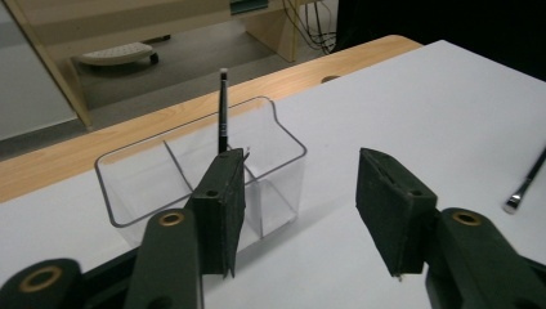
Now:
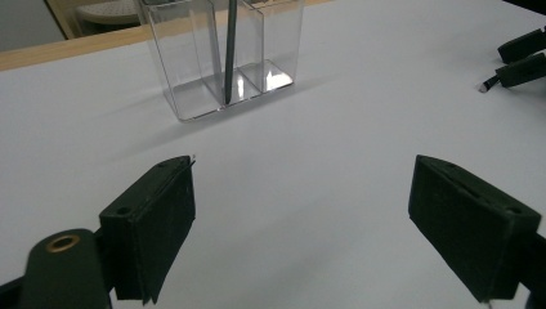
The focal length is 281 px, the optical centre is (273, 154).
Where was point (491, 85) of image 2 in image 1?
[517, 203]
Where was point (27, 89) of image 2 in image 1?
out of view
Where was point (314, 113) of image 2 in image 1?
[322, 265]
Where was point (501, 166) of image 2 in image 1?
out of view
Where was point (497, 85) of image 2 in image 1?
[526, 201]
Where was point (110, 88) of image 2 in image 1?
[86, 233]
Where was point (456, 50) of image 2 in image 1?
[472, 147]
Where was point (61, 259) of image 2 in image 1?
on the gripper
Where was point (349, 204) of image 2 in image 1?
out of view
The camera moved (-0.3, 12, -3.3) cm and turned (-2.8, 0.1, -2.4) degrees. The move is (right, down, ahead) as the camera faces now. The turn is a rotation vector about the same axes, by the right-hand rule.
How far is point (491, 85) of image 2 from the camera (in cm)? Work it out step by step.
Match in image 1: (517, 203)
Lens distortion: small
Corrected for the turn = (517, 203) rotated by (2.8, -0.1, 2.4) degrees = (512, 199)
Parallax in y = 199 − 85 = 114 px
Pixels from centre = 199 − 154 = 45 px
Depth = (focal length × move down − pixels from centre × move ahead) ÷ parallax = (281 × 12 − 45 × (-3.3)) ÷ 114 = (3372 − (-148.5)) ÷ 114 = 3520.5 ÷ 114 = 30.9 cm
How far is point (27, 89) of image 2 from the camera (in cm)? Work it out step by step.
Match in image 1: out of view, so can't triangulate
Depth ≈ 27.9 cm
